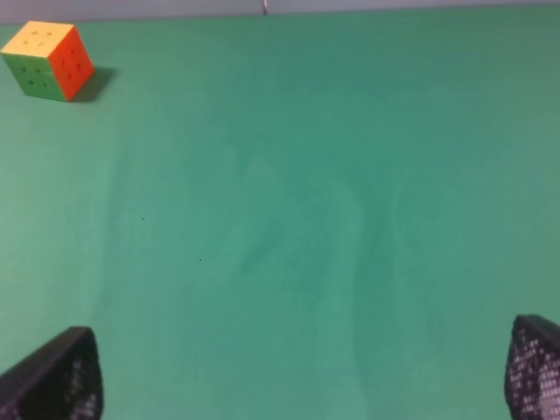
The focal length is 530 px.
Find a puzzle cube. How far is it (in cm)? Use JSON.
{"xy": [48, 59], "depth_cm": 53.4}
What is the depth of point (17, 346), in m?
0.390
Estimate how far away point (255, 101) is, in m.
0.555
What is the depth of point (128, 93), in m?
0.575
